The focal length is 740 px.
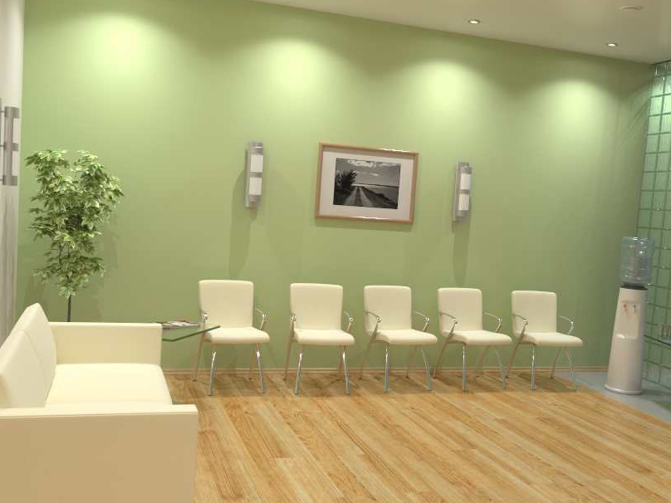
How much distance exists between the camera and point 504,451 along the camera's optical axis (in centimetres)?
502

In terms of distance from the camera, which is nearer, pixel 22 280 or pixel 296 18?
pixel 22 280

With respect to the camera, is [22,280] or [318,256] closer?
[22,280]

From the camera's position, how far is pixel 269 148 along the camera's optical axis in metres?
6.70

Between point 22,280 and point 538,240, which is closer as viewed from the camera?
point 22,280

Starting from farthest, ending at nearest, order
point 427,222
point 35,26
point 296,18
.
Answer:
point 427,222 > point 296,18 > point 35,26

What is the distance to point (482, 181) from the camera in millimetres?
7367

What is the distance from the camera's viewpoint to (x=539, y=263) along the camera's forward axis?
7.64m

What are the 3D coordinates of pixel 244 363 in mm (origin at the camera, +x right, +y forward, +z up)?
(-838, 6796, -1039)

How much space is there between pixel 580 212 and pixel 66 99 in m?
5.13

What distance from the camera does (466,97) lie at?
7.24 metres

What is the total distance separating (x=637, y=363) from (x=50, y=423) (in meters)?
5.76

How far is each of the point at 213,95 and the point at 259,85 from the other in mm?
418

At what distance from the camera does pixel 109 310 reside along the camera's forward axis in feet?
21.0

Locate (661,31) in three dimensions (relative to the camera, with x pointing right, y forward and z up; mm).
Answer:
(2894, 6509, 1957)

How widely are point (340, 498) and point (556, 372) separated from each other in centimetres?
440

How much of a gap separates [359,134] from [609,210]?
2.93 meters

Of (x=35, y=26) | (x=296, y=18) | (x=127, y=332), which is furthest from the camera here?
(x=296, y=18)

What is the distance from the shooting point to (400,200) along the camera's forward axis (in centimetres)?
712

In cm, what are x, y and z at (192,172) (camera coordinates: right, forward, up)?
(-126, 652, 69)

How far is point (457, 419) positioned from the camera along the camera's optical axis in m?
5.74

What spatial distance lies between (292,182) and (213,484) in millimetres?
3305

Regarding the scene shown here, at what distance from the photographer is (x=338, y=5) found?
21.3ft
